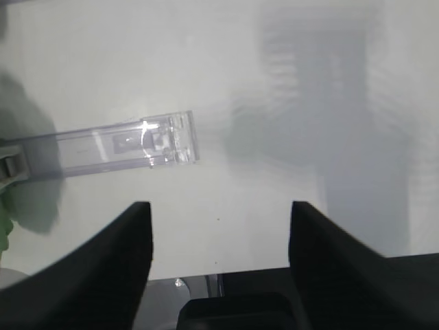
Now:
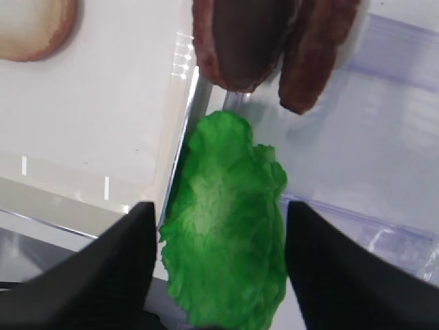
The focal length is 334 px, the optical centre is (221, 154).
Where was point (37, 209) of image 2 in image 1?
out of view
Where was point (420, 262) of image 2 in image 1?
[176, 148]
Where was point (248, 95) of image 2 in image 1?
out of view
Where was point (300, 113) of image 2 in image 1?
out of view
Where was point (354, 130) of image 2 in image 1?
[50, 55]
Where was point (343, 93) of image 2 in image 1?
[22, 28]
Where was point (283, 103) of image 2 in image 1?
out of view
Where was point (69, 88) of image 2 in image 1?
out of view
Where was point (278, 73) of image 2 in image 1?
out of view
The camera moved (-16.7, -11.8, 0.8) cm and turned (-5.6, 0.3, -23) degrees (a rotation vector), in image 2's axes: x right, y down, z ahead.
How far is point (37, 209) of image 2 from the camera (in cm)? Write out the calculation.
Match in image 1: out of view, so can't triangulate
Estimated depth ~ 24.4 cm
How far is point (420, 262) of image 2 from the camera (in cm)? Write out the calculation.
Match in image 1: (176, 148)
Lens distortion: small
Without the rotation = (176, 148) rotated by (5.6, -0.3, 23) degrees = (186, 98)
Shift in x = 186 - 420 = -234 px
Pixels from centre = 186 - 221 = -35 px
Depth = (focal length * move right - pixels from centre * move ahead) / shift = (334 * (-16.7) - (-35) * 0.8) / (-234) = (-5577.8 - (-28)) / (-234) = -5549.8 / (-234) = 23.7 cm
